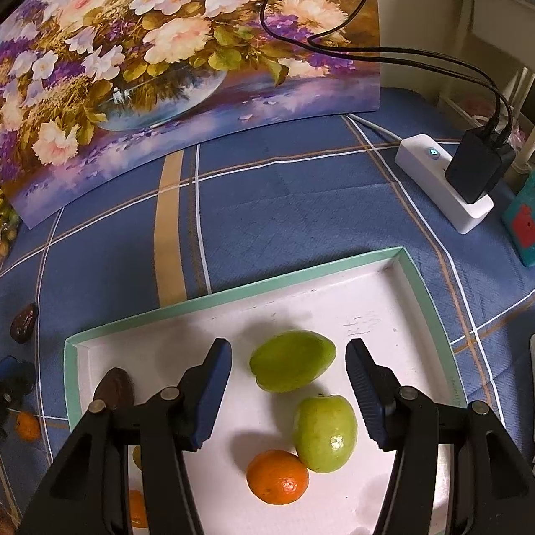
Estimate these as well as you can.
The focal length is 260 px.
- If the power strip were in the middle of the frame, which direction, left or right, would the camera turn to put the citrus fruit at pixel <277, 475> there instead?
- Left
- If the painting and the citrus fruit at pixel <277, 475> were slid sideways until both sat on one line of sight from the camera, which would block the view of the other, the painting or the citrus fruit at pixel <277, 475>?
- The citrus fruit
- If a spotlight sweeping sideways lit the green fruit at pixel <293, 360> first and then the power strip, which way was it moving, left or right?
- Right
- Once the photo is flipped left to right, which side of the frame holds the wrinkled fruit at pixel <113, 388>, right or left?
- Right
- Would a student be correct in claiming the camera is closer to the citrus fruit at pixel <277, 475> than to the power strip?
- Yes
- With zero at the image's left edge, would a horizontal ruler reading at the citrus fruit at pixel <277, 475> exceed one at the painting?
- Yes
